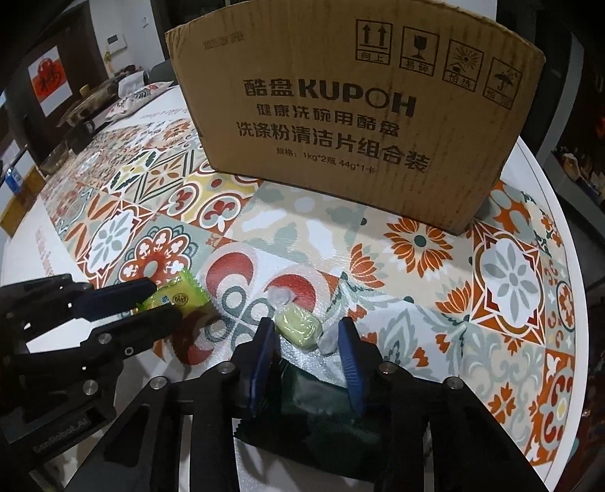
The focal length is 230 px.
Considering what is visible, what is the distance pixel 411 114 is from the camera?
0.308 ft

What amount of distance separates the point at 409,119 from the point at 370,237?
0.276 feet

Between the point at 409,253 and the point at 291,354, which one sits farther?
the point at 409,253

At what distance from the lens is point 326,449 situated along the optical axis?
86 mm

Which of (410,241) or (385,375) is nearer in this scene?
(385,375)

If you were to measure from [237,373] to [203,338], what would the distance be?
6.4 centimetres

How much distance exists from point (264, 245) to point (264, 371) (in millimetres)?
91

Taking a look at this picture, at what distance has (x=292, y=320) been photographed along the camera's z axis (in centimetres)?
12.1

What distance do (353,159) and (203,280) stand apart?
0.13 metres

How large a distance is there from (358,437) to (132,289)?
150 millimetres

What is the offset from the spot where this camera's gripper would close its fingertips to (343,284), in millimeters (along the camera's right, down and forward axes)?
(22, -22, 12)

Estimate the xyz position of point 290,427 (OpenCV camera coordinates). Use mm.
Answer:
(-8, 82, 94)

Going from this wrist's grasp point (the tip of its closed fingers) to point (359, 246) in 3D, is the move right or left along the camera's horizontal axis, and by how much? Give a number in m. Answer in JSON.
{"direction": "right", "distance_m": 0.034}

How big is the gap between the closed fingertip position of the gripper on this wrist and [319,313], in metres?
0.009

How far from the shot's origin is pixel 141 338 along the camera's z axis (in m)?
0.09

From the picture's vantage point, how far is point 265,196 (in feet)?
0.60

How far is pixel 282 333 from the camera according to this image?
12.3 cm

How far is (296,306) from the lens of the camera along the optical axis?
0.413ft

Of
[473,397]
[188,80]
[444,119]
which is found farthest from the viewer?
[188,80]

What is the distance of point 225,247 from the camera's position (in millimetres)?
161

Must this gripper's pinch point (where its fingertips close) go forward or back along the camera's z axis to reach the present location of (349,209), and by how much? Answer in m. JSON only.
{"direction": "forward", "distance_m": 0.042}

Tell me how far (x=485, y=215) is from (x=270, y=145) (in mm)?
194

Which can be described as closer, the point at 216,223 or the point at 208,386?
the point at 208,386

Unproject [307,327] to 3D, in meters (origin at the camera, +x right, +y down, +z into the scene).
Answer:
(0.001, 0.035, 0.118)

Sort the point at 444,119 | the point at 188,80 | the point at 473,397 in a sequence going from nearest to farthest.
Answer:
the point at 473,397
the point at 444,119
the point at 188,80

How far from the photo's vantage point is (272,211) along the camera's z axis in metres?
0.17

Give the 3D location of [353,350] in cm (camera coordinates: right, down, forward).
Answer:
(2.0, 3.8, 9.2)
